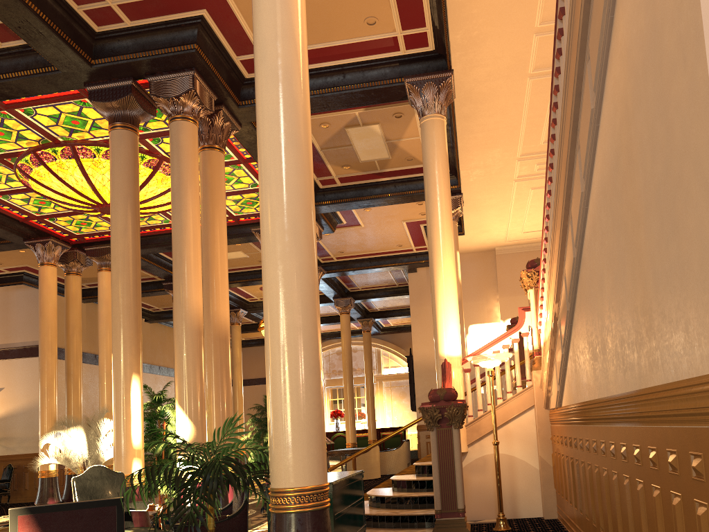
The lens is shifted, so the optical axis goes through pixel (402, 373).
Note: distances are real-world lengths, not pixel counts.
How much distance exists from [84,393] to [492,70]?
15608 millimetres

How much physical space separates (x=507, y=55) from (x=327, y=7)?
2.73 m

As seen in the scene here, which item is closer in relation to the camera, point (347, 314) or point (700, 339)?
point (700, 339)

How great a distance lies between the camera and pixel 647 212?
9.62ft

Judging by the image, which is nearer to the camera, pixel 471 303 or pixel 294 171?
pixel 294 171

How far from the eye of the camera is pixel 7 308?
17.1m

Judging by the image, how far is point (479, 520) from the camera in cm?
766

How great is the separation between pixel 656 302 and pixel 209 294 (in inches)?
263

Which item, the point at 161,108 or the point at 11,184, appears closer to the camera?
the point at 161,108

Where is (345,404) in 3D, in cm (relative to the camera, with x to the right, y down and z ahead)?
(-192, 107, 2048)

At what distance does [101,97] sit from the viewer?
767 cm

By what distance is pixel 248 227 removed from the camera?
13801 mm

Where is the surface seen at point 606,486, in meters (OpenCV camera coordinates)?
(1.47, 0.81, 4.29)

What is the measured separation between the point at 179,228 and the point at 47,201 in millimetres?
6206

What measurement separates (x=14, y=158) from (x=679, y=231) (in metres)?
11.2

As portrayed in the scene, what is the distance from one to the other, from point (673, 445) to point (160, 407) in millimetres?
7061

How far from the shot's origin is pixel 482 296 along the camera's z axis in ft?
58.3

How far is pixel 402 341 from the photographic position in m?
29.4

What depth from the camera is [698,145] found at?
2.24 m

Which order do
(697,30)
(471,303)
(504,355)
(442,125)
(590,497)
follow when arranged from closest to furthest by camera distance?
(697,30), (590,497), (504,355), (442,125), (471,303)

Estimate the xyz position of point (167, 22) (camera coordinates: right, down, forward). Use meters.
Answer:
(-2.82, -4.12, 7.08)

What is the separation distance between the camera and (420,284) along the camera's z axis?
18031mm

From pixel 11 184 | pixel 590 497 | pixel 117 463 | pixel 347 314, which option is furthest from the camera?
pixel 347 314
